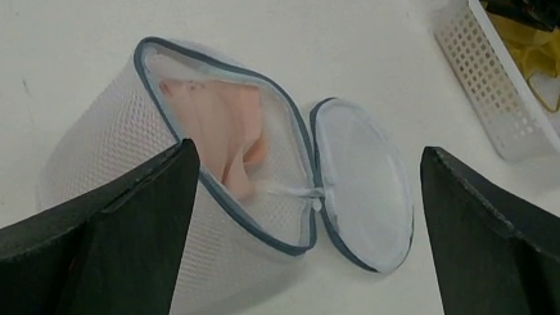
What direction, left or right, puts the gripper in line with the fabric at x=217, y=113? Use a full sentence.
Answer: Aligning the TCP with the fabric at x=217, y=113 requires a shift to the left.
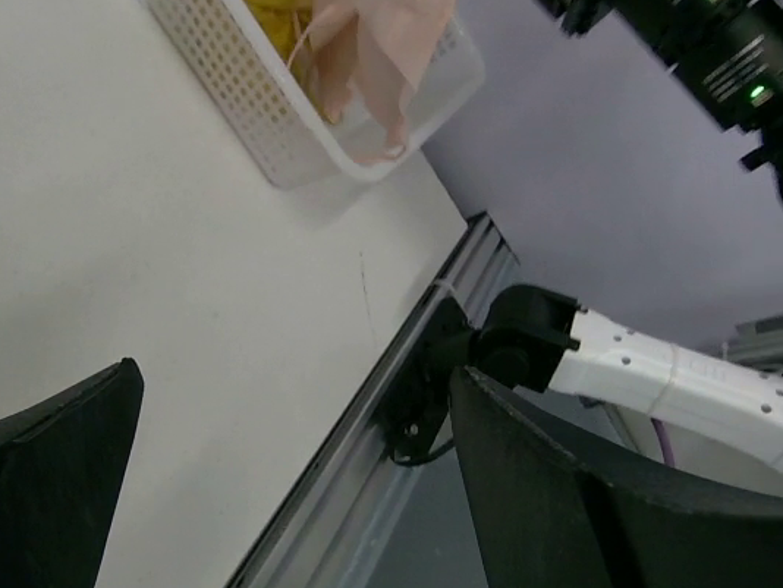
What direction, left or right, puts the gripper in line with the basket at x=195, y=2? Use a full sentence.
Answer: Aligning the TCP with the basket at x=195, y=2 requires a shift to the left.
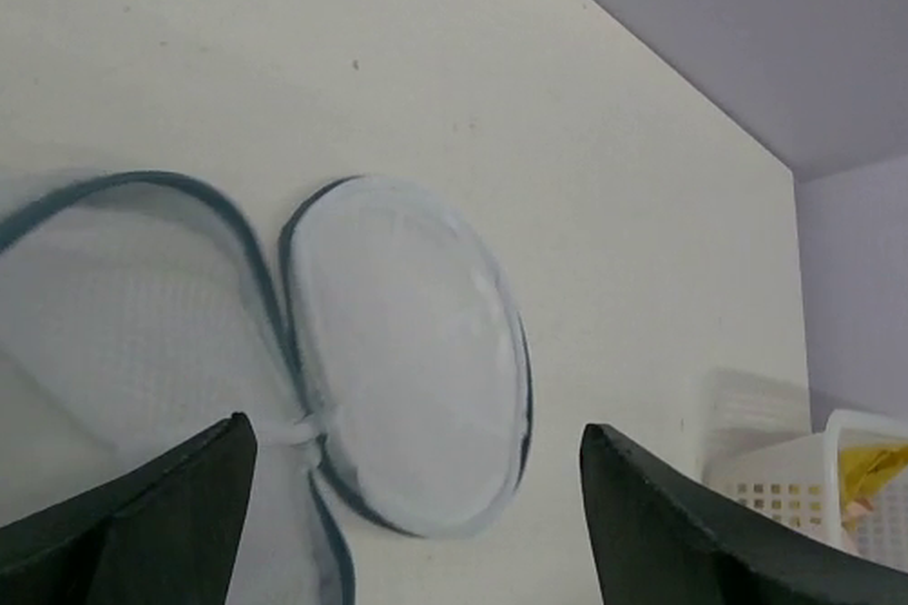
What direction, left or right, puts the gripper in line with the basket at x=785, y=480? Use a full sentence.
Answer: Aligning the TCP with the basket at x=785, y=480 requires a shift to the right.
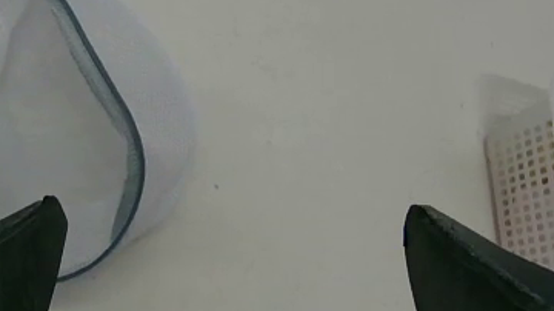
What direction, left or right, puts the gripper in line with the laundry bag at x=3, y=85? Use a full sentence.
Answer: Aligning the TCP with the laundry bag at x=3, y=85 requires a shift to the left.
